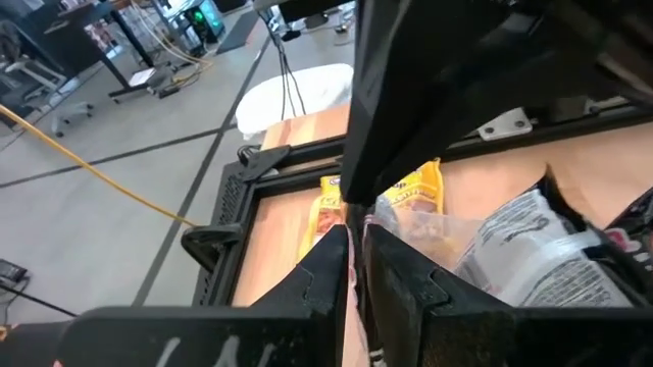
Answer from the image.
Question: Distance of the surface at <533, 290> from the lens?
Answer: I'd say 0.16 meters.

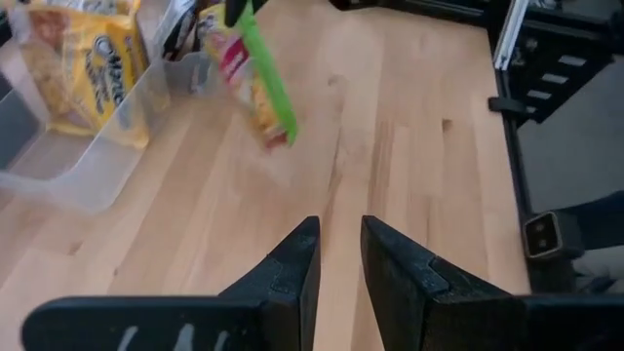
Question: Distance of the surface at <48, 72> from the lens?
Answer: I'd say 0.32 meters.

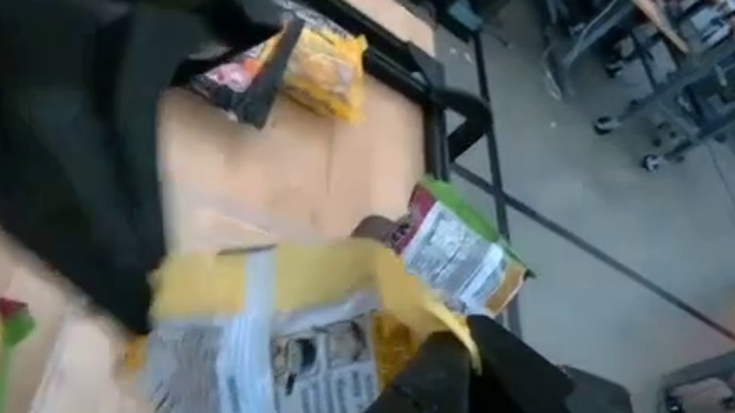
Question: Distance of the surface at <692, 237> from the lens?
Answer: I'd say 3.64 meters.

